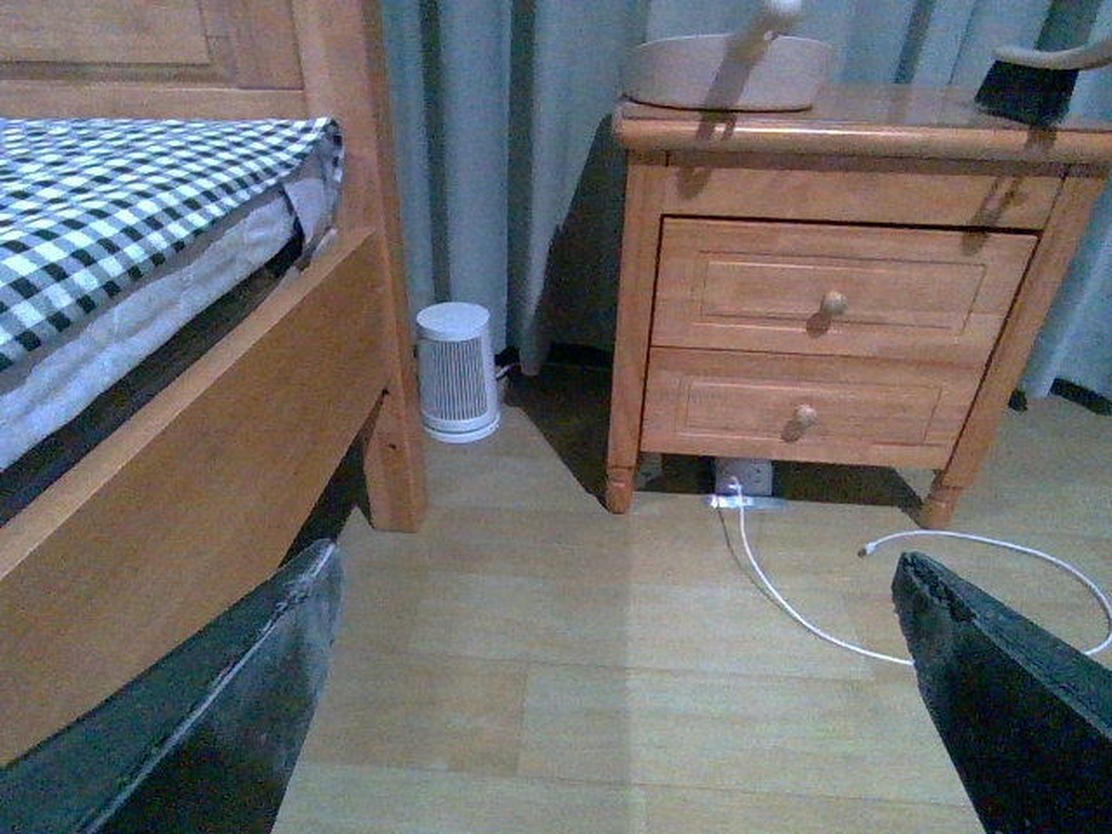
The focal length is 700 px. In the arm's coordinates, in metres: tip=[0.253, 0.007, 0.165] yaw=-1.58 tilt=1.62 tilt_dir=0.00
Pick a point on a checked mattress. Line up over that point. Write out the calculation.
Checked mattress: at (124, 209)
Going straight down, the gripper lands: below the picture
Gap right in the picture ≈ -0.240 m
Gap up in the picture ≈ 0.300 m
Picture right, in the arm's axes = (cos(yaw), sin(yaw)) = (cos(-1.58), sin(-1.58)) = (-0.009, -1.000)
Picture up, in the arm's axes = (-sin(yaw), cos(yaw)) = (1.000, -0.009)
Move = gap right · picture right + gap up · picture up = -0.240 · (-0.009, -1.000) + 0.300 · (1.000, -0.009) = (0.302, 0.237) m
New position = tip + move = (0.253, 0.007) + (0.302, 0.237) = (0.555, 0.244) m
Distance to move = √(0.302² + 0.237²) = 0.384 m
Lined up to begin with (within 0.02 m)? 0.384 ≥ 0.02, so no
